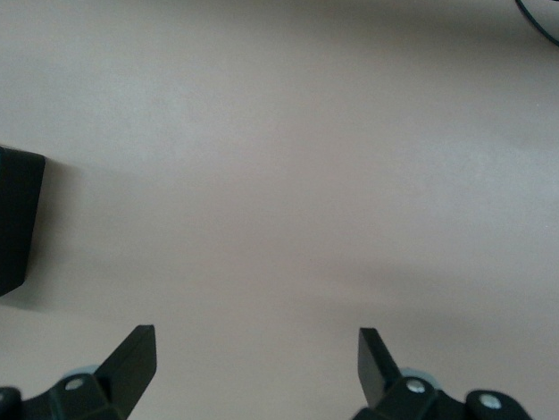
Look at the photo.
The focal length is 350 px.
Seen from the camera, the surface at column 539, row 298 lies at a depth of 559 mm.
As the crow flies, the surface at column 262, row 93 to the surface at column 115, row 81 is 233 mm.
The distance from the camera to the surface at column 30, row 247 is 567 mm.
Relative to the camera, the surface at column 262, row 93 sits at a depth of 541 mm.
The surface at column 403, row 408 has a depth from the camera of 94 mm.
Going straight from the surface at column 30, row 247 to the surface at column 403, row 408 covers 648 mm.
